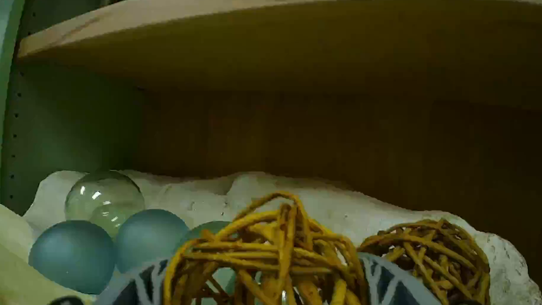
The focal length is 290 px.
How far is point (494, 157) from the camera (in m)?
0.331
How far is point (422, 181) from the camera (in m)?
0.372
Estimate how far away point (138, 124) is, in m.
0.595
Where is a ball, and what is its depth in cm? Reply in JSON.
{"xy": [73, 253], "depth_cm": 25.9}
